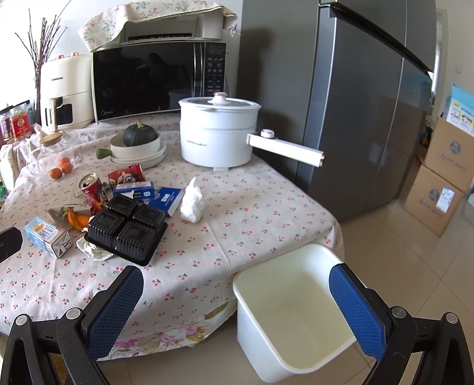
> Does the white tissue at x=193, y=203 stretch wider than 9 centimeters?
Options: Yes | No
No
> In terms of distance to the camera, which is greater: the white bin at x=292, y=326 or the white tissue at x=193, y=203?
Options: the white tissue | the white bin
the white bin
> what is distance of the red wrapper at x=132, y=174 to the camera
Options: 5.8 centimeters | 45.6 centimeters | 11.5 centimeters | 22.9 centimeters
45.6 centimeters
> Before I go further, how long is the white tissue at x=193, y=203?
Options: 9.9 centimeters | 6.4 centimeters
6.4 centimeters
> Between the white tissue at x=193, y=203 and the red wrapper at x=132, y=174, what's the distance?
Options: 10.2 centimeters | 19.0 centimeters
19.0 centimeters
